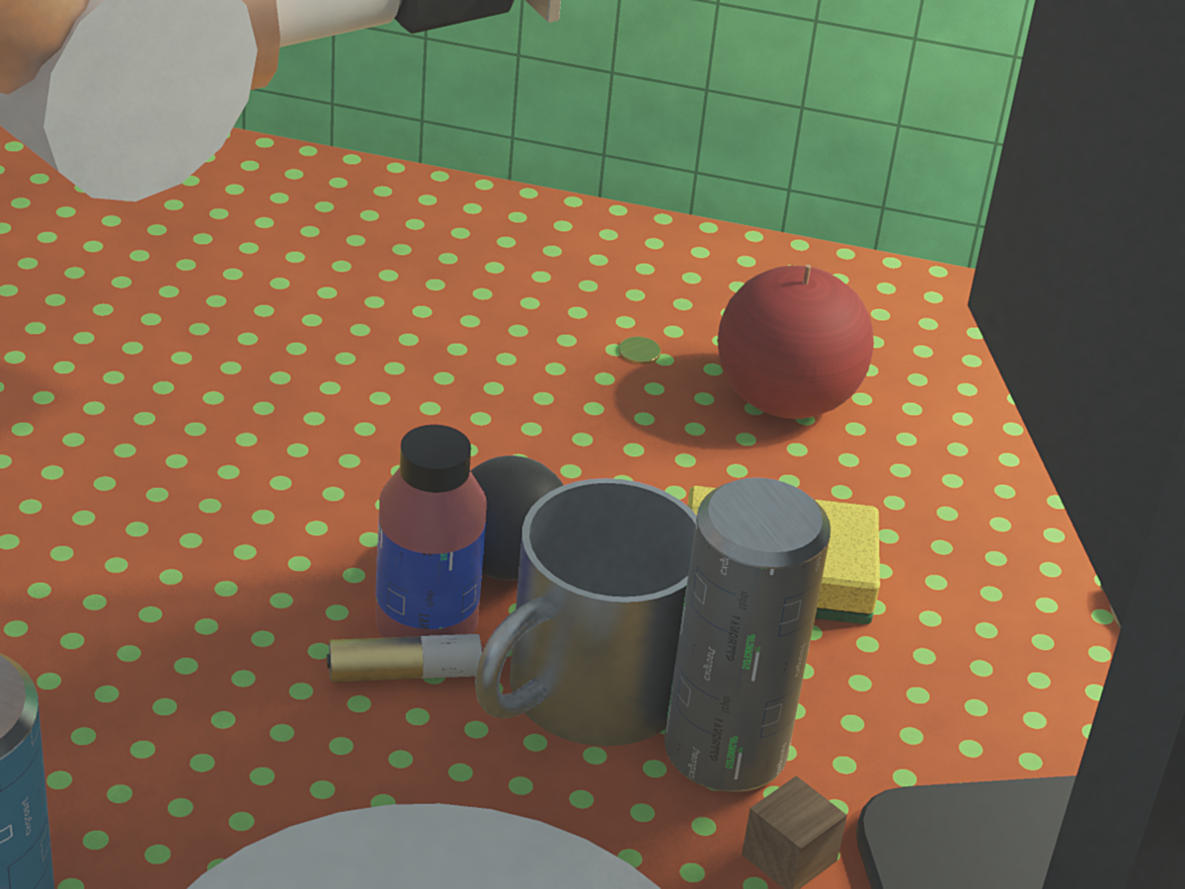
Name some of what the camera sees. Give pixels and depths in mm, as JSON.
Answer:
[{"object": "can", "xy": [746, 632], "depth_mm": 939}, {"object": "coin", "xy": [639, 350], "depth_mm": 1236}]

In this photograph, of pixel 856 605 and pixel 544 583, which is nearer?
pixel 544 583

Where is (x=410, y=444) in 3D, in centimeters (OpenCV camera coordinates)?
(-7.7, 0.0, 100.6)

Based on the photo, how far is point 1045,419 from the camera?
3.203 ft

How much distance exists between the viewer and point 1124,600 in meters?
0.902

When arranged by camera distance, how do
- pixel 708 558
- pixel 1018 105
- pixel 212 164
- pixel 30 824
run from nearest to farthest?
pixel 30 824, pixel 708 558, pixel 1018 105, pixel 212 164

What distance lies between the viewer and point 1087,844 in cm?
87.7

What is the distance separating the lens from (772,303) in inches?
45.82

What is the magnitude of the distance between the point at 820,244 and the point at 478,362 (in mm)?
227

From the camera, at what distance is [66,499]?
1110 mm

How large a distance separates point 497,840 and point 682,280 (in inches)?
17.07

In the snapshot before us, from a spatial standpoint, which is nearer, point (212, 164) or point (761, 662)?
point (761, 662)

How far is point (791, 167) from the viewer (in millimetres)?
1412

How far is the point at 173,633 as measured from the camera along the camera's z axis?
104.7cm

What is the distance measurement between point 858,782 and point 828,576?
10.6 cm

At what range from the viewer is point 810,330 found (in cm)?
115.7

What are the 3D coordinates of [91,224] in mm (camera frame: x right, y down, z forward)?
(-271, -119, 1287)

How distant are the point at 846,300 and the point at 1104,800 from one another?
0.375m
